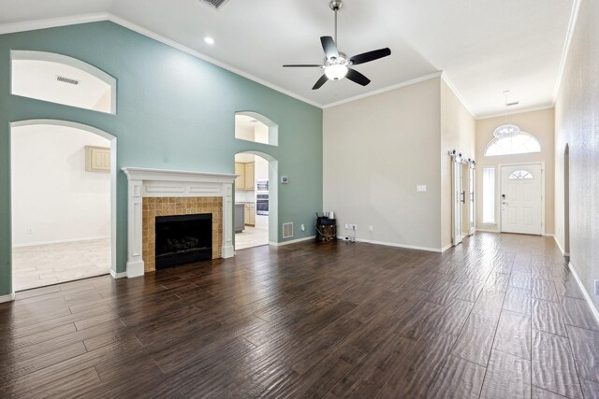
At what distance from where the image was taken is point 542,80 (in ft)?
18.3

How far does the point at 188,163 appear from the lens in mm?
4410

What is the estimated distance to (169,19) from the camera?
362 cm

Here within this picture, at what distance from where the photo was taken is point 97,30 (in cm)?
346

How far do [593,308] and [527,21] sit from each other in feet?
12.4

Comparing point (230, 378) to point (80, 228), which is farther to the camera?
point (80, 228)

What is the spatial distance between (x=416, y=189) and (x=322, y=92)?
3094 millimetres

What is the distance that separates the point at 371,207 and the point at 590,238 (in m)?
3.72

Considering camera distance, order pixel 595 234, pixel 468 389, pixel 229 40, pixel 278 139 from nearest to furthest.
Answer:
pixel 468 389
pixel 595 234
pixel 229 40
pixel 278 139

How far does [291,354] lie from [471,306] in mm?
2043

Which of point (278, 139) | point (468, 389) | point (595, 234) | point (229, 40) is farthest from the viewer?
point (278, 139)

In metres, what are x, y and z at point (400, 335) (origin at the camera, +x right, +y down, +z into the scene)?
(0.83, 1.13, 2.14)

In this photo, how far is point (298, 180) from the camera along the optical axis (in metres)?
6.44

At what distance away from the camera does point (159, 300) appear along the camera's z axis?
9.41 feet

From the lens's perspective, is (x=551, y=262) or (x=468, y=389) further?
(x=551, y=262)

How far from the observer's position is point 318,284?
338 cm

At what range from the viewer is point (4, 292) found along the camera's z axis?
281cm

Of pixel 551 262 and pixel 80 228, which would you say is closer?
pixel 551 262

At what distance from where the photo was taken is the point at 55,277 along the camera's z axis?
11.8ft

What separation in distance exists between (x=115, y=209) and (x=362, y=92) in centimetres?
548

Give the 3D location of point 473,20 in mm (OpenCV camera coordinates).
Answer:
(2418, -2502, 3596)

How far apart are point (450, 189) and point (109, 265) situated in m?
6.76

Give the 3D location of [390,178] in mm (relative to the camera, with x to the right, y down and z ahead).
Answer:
(2073, -468, 5867)
